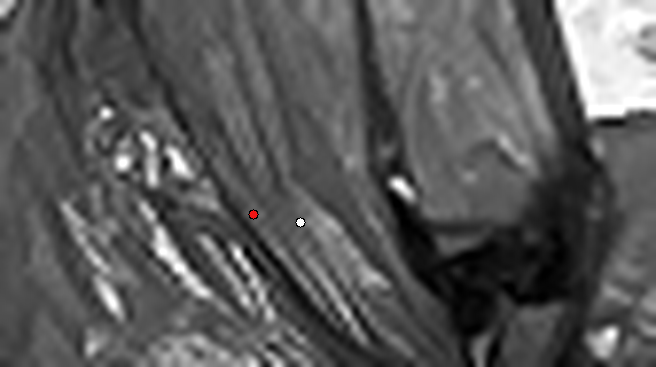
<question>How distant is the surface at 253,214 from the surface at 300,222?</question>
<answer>9 millimeters</answer>
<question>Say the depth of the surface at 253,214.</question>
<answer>131 millimeters</answer>
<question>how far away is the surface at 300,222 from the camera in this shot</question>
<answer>128 millimeters</answer>
